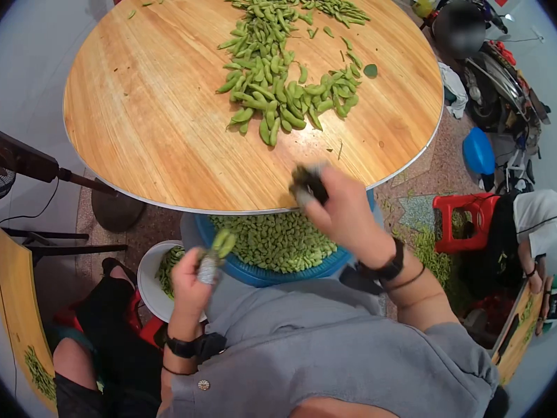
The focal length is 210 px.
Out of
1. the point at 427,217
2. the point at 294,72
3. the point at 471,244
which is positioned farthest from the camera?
the point at 427,217

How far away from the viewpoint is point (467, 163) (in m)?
1.184

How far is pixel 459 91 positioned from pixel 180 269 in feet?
7.435

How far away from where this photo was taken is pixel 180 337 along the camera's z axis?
0.267m

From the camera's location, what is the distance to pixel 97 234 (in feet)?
3.131

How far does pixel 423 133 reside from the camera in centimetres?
34.9

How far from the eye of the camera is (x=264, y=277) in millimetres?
467

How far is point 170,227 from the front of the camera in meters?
1.033

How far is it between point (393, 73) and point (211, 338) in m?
0.649

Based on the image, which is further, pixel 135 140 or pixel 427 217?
pixel 427 217

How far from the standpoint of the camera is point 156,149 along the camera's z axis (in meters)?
0.294

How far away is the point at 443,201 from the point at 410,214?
0.904 feet

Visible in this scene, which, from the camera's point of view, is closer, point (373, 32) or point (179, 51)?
point (179, 51)

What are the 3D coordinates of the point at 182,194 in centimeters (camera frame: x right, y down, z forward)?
(-14.3, -2.1, 29.3)

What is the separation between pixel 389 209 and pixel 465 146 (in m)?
1.010

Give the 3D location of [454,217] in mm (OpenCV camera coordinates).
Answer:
(1290, 81, 1168)

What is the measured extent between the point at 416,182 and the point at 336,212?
1.285m

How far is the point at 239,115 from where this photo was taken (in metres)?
0.303

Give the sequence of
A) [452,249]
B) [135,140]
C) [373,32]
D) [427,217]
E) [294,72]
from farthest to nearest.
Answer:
[427,217], [452,249], [373,32], [294,72], [135,140]

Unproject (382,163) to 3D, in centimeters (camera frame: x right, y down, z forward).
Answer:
(17.8, -7.5, 32.9)

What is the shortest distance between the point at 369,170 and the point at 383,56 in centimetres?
31.6

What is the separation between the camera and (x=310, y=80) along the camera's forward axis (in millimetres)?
334

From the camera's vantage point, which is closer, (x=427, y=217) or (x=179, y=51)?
(x=179, y=51)
